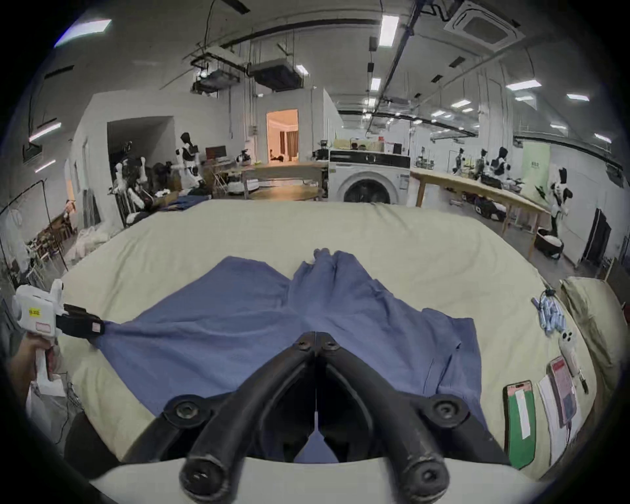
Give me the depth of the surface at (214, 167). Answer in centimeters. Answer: About 388.1 centimeters
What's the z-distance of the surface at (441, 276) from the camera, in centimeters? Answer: About 37.8 centimeters
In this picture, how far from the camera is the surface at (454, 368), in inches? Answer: About 7.3 inches
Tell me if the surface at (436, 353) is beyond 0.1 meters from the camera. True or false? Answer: True
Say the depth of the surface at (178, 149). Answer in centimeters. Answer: About 258.2 centimeters
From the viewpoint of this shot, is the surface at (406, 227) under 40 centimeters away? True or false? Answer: False
